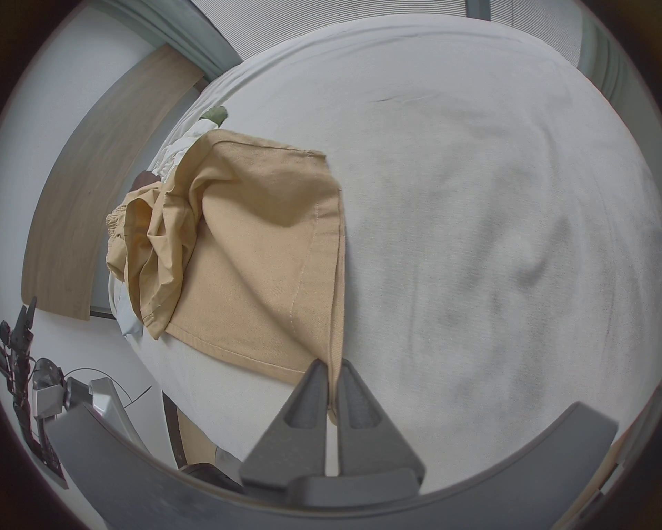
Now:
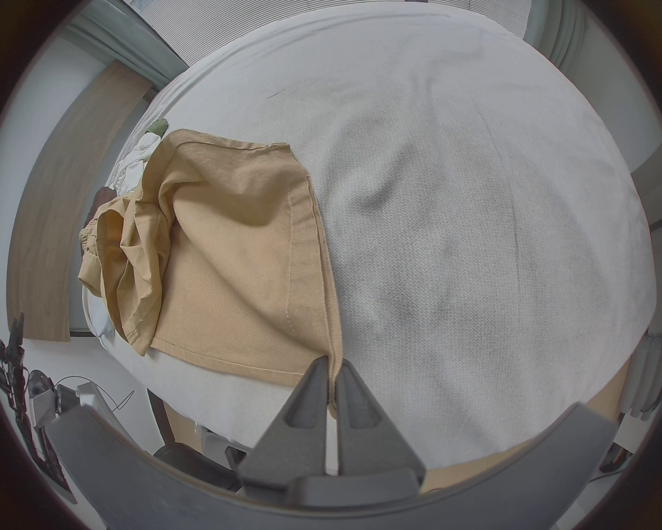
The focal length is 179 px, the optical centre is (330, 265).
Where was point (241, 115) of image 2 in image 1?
[338, 116]
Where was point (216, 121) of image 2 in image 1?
[300, 116]
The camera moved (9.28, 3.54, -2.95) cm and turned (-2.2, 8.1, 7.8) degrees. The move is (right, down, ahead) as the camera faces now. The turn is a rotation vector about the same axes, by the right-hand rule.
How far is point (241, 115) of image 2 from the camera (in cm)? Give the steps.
Match in image 1: (338, 116)
Lens distortion: too large to triangulate
Depth ~ 20.1 cm
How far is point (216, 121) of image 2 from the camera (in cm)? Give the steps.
Match in image 1: (300, 116)
Lens distortion: too large to triangulate
Depth ~ 21.8 cm
